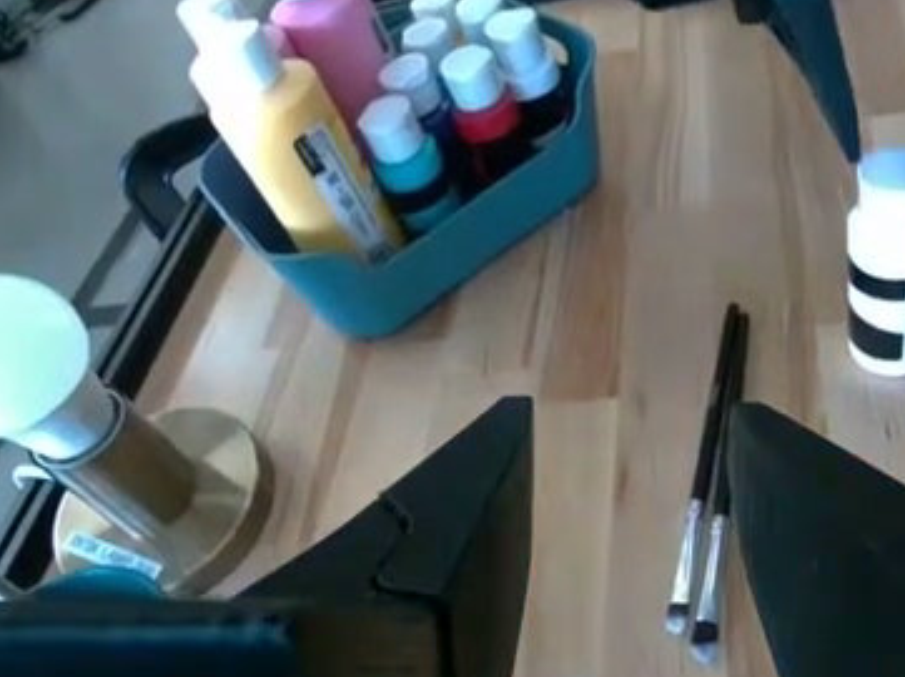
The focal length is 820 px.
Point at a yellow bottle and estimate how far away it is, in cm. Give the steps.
Location: (274, 116)
Opposite edges: (222, 23), (353, 254)
Apparent size = sqrt((353 - 222)^2 + (254 - 23)^2) = 266 px
Actual size ≈ 11.4 cm
Depth = focal length * actual size / apparent size = 820 * 11.4 / 266 = 35.1 cm
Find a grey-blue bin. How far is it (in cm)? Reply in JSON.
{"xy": [369, 299], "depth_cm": 40.0}
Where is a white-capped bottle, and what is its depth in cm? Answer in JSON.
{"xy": [893, 219], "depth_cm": 27.8}
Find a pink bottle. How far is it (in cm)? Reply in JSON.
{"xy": [324, 13], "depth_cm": 38.6}
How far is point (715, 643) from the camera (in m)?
0.285
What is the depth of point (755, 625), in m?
0.286
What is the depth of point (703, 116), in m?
0.488
